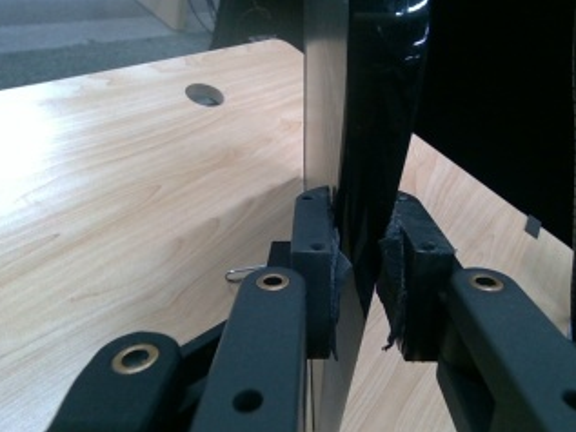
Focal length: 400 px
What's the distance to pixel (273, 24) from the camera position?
Approximately 56.4 in.

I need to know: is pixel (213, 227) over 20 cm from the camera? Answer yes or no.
Yes.

